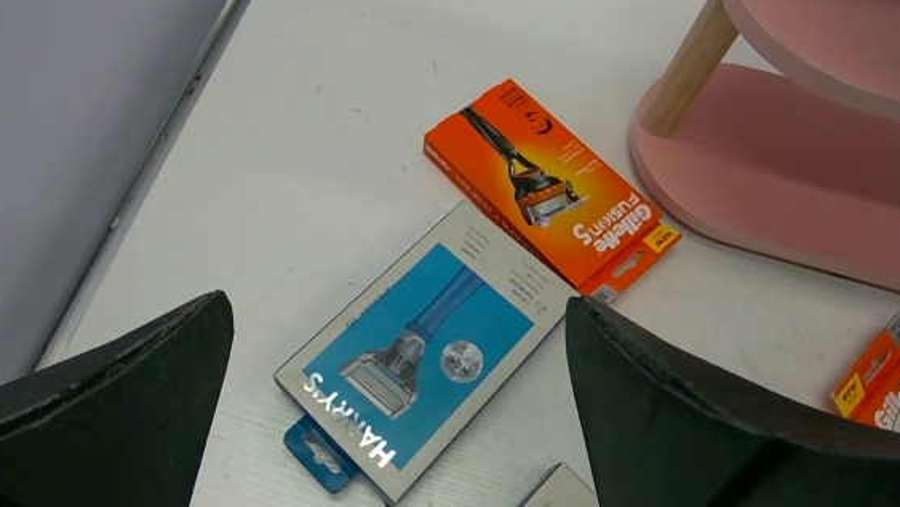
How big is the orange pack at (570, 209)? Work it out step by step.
True span ≈ 19.2 cm
Endpoints: (460, 112), (641, 272)
Span in the image = √((641 − 460)² + (272 − 112)²) = 242 px
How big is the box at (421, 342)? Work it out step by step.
True span ≈ 20.7 cm
Endpoints: (308, 467), (513, 241)
Span in the image = √((513 − 308)² + (467 − 241)²) = 305 px
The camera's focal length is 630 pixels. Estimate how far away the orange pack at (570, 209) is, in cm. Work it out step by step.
Depth = focal length × true span ÷ span in the image = 630 × 19.2 ÷ 242 = 50.0 cm
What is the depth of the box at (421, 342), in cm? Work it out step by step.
Depth = focal length × true span ÷ span in the image = 630 × 20.7 ÷ 305 = 42.8 cm
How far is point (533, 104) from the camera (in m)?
0.530
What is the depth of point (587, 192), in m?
0.493
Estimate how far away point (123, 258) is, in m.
0.475
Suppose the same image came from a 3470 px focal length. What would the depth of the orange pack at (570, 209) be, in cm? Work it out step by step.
Depth = focal length × true span ÷ span in the image = 3470 × 19.2 ÷ 242 = 275.3 cm
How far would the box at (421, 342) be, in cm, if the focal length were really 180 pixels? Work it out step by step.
Depth = focal length × true span ÷ span in the image = 180 × 20.7 ÷ 305 = 12.2 cm
